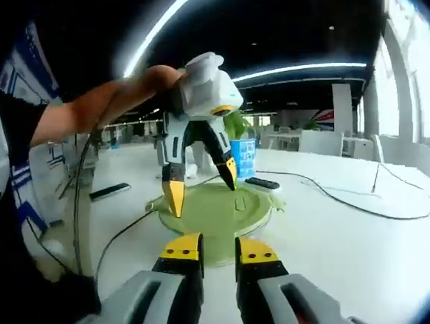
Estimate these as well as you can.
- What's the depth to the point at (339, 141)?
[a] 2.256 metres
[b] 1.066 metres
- [b] 1.066 metres
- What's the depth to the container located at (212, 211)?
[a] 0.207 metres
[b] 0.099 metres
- [a] 0.207 metres
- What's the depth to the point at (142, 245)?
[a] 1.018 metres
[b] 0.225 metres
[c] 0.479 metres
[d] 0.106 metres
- [b] 0.225 metres
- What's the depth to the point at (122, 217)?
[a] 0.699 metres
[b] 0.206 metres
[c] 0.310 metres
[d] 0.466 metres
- [c] 0.310 metres
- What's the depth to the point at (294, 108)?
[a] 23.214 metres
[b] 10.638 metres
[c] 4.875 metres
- [c] 4.875 metres
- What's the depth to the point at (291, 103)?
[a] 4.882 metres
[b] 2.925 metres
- [a] 4.882 metres
